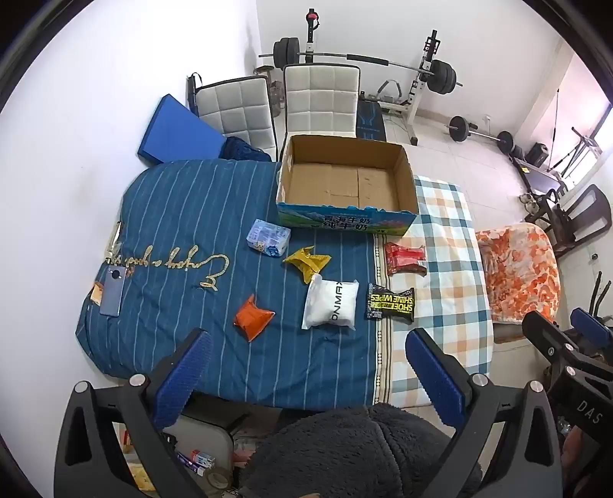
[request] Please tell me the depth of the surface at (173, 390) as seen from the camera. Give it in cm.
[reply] 7.4
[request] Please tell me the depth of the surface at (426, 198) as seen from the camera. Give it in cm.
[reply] 65.4
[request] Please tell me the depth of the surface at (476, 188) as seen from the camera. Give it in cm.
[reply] 164.8
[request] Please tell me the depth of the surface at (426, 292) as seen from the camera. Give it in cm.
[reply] 54.3
